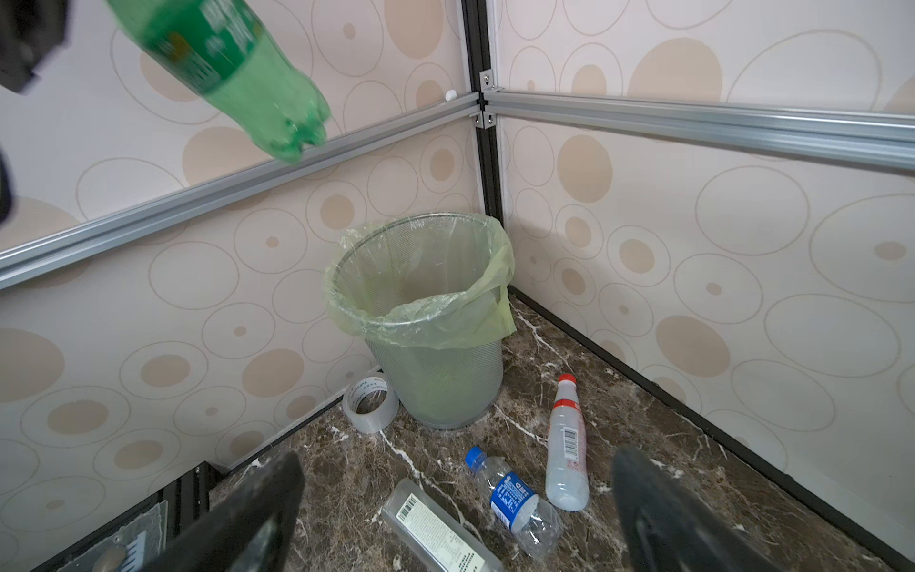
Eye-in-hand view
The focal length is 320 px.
In the wrist camera view, aligning the jaws with the white-label bottle at column 567, row 471 takes a move of 16 centimetres right and 33 centimetres down.
To be level with the green-labelled bottle at column 208, row 40, the gripper must still advance 16 centimetres.
For the TCP to aim directly at the green-labelled bottle at column 208, row 40, the required in-plane correction is 14 centimetres left and 12 centimetres up.
